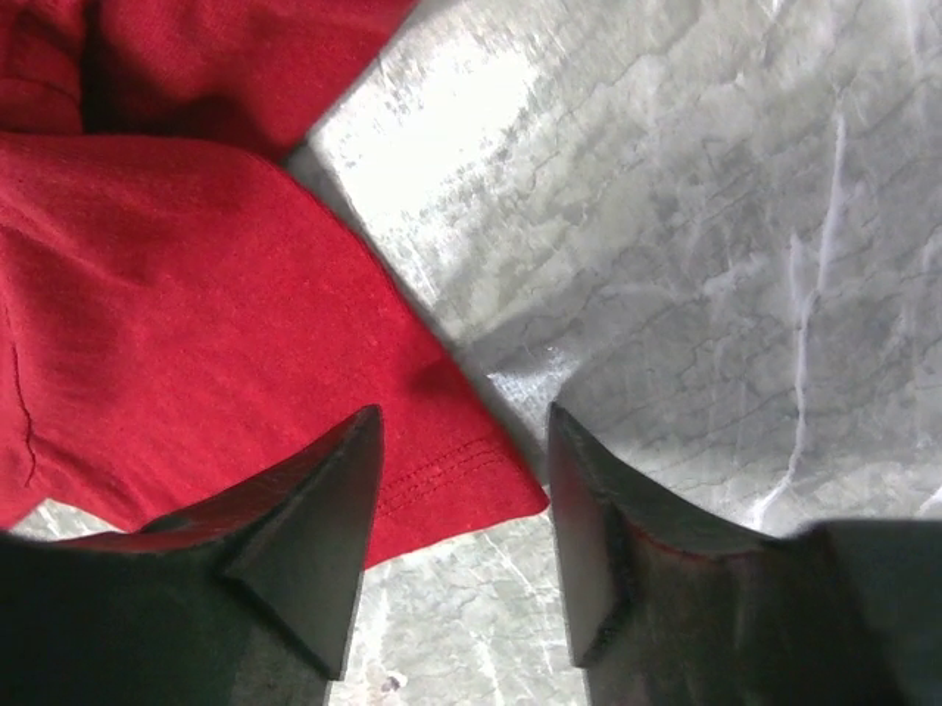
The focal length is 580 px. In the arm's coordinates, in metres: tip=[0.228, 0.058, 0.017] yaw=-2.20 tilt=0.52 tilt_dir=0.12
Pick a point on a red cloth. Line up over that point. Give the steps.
Red cloth: pixel (197, 322)
Spot straight below the gripper: (474, 405)
Error right in the picture ≈ -0.090 m
Error up in the picture ≈ 0.011 m
Picture right, in the arm's axes = (cos(yaw), sin(yaw)) = (cos(-2.20), sin(-2.20)) = (-0.589, -0.808)
Picture up, in the arm's axes = (-sin(yaw), cos(yaw)) = (0.808, -0.589)
Move = error right × picture right + error up × picture up = -0.090 × (-0.589, -0.808) + 0.011 × (0.808, -0.589) = (0.062, 0.066) m
Goal = tip + move = (0.228, 0.058) + (0.062, 0.066) = (0.290, 0.124) m
Length of the move = √(0.062² + 0.066²) = 0.091 m
Lined up to begin with (within 0.02 m)? 0.091 ≥ 0.02, so no
